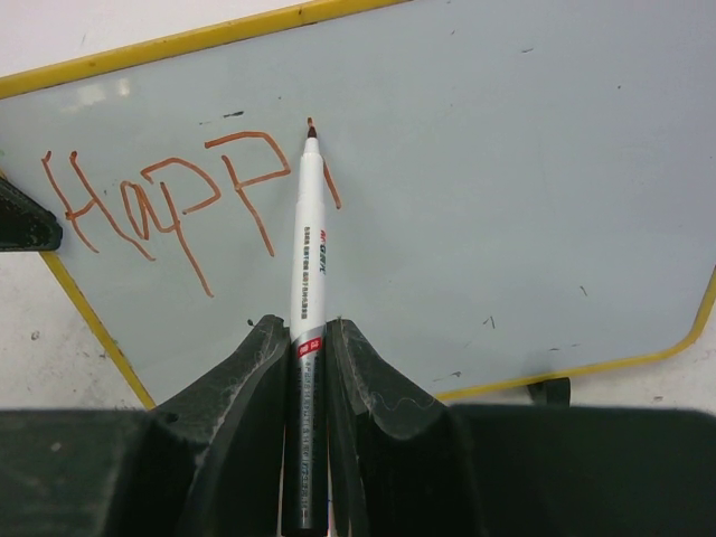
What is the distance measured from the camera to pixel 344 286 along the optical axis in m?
0.218

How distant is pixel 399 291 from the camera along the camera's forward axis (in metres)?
0.224

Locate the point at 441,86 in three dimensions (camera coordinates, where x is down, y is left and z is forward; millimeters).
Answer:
(-62, -28, 168)

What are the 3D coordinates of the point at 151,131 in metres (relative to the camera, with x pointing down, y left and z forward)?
(-0.048, 0.072, 0.163)

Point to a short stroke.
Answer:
(331, 186)

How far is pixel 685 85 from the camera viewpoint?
18.0cm

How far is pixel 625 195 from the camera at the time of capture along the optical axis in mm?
205

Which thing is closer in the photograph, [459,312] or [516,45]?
[516,45]

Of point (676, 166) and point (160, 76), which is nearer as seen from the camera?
point (160, 76)

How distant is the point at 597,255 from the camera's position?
224 millimetres

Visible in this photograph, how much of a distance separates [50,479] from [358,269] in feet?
0.612

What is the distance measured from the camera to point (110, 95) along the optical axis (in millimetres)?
155

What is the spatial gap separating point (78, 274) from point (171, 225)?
48 mm

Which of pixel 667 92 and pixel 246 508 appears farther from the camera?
pixel 667 92

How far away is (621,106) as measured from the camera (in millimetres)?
181

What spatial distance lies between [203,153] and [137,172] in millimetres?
26

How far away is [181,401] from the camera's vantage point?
7.9 cm

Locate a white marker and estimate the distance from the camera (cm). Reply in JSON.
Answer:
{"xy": [308, 247], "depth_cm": 14.3}

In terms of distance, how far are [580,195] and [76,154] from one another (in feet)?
0.635
